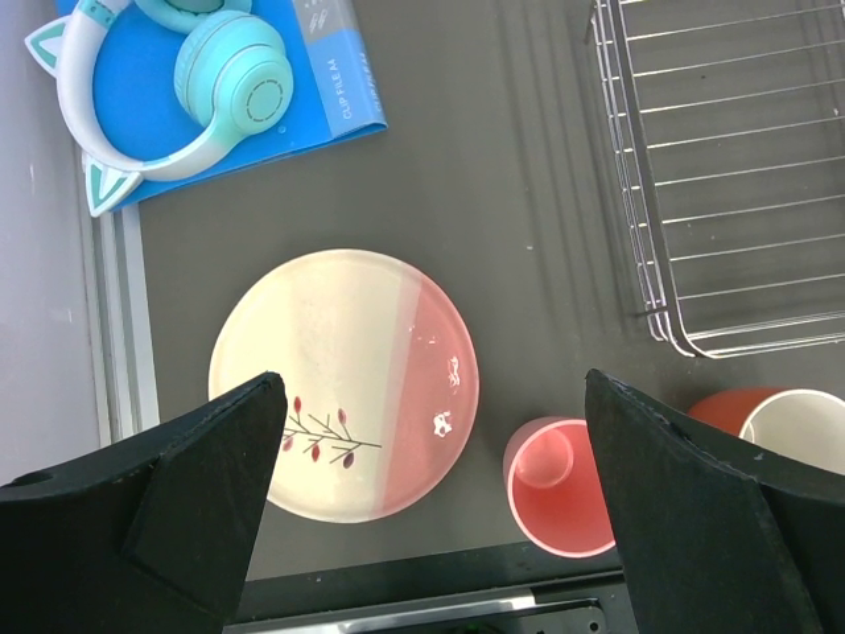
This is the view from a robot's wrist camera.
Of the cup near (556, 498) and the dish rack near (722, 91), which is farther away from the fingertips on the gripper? dish rack
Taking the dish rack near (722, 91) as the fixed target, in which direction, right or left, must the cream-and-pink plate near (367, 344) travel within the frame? right
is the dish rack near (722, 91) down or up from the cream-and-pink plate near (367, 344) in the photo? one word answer up
